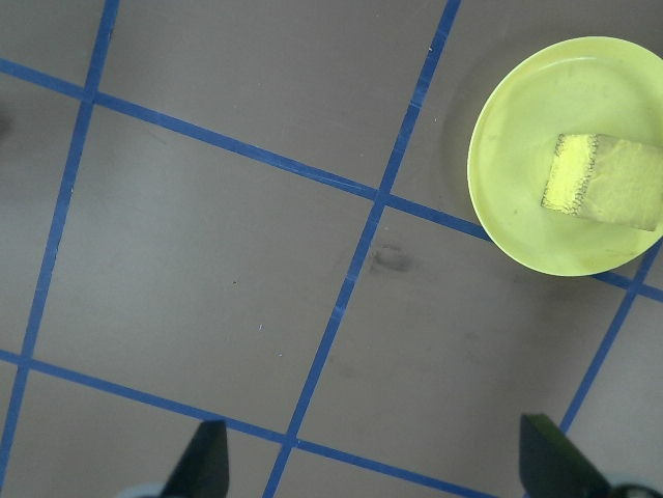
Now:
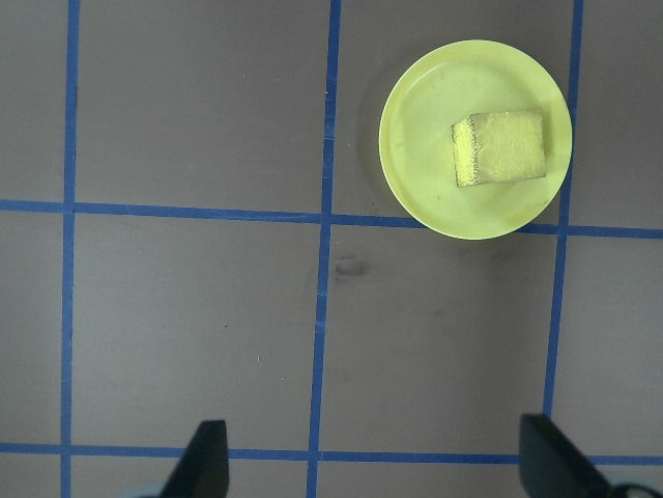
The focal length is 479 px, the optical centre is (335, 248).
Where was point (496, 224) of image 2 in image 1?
[568, 261]
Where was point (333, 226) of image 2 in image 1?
[386, 208]
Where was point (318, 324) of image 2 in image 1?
[337, 309]
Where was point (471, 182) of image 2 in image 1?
[566, 210]
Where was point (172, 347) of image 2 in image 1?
[169, 287]
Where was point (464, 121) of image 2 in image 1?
[583, 138]
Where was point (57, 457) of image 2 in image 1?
[14, 366]
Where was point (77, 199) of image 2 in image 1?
[101, 89]
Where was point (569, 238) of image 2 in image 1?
[638, 297]
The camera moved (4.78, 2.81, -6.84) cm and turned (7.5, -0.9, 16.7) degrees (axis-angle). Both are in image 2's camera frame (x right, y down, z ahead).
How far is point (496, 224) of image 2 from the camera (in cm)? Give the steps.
Match in image 1: (568, 261)
Lens distortion: small
Corrected for the turn = (568, 261) rotated by (-7.5, 0.9, -16.7) degrees = (581, 254)
Shift in x = 581 - 496 = 85 px
Pixels from centre = 581 - 335 = 246 px
Depth = (focal length × move right - pixels from centre × move ahead) / shift = (479 × 4.78 - 246 × (-6.84)) / 85 = (2289.62 - (-1682.64)) / 85 = 3972.26 / 85 = 46.7 cm
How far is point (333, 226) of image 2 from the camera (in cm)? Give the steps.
Match in image 1: (386, 208)
Lens distortion: small
Corrected for the turn = (386, 208) rotated by (-7.5, 0.9, -16.7) degrees = (389, 256)
Shift in x = 389 - 333 = 56 px
Pixels from centre = 389 - 335 = 54 px
Depth = (focal length × move right - pixels from centre × move ahead) / shift = (479 × 4.78 - 54 × (-6.84)) / 56 = (2289.62 - (-369.36)) / 56 = 2658.98 / 56 = 47.5 cm
